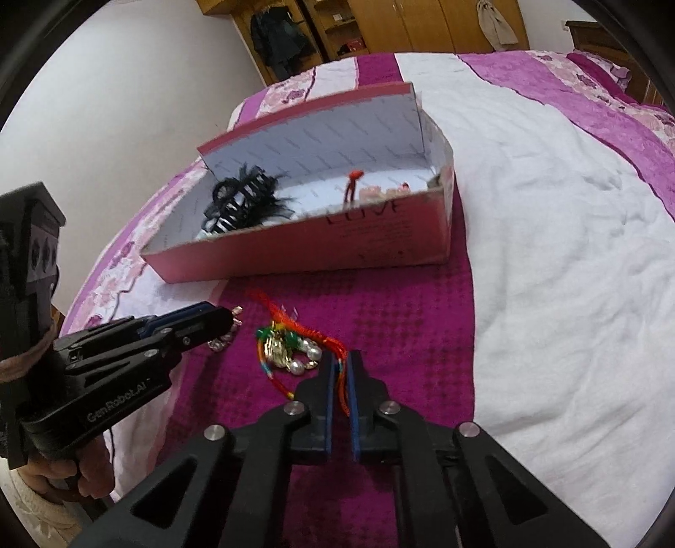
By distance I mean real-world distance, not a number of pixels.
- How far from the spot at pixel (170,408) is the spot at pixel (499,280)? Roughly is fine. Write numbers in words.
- Twenty-two centimetres.
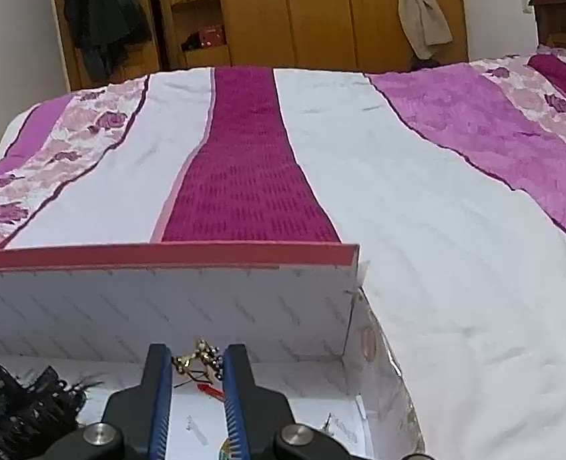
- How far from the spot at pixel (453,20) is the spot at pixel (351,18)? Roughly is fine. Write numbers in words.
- Seventy-one centimetres.
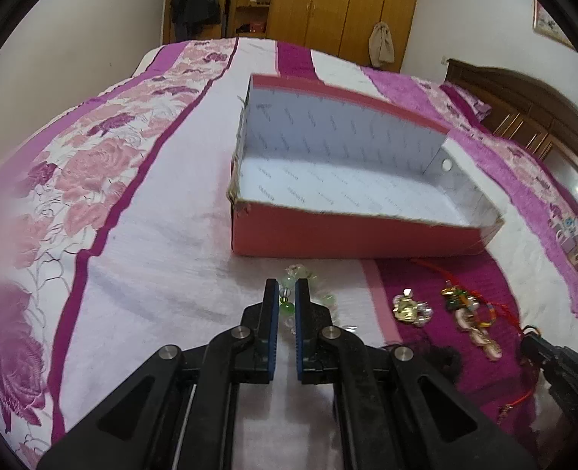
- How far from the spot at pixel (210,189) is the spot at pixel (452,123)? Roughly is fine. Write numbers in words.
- One hundred twenty centimetres.
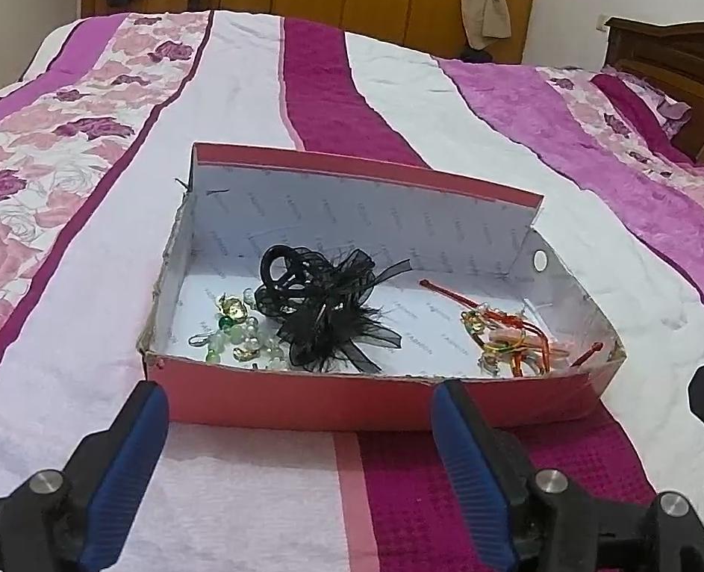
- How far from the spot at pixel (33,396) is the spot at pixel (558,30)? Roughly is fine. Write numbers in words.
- Two hundred eighty-two centimetres.
